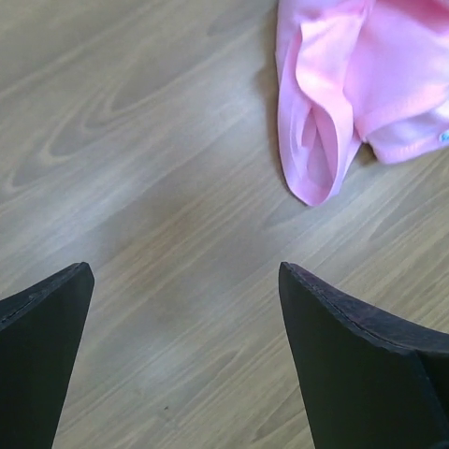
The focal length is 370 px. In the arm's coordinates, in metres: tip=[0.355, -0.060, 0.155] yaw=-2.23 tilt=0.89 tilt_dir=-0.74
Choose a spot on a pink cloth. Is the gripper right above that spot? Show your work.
Pink cloth: at (369, 69)
Going straight down, the gripper lands at: (173, 249)
Error right in the image ≈ 0.148 m
Error up in the image ≈ 0.137 m
Image right, in the arm's axes = (cos(yaw), sin(yaw)) = (cos(-2.23), sin(-2.23)) = (-0.612, -0.790)
Image up, in the arm's axes = (-sin(yaw), cos(yaw)) = (0.790, -0.612)
Move = error right * image right + error up * image up = 0.148 * (-0.612, -0.790) + 0.137 * (0.790, -0.612) = (0.018, -0.201) m
Target = tip + move = (0.355, -0.060) + (0.018, -0.201) = (0.373, -0.261) m
Length of the move = sqrt(0.018^2 + (-0.201)^2) = 0.202 m
Lined up (within 0.02 m)? 0.202 >= 0.02, so no
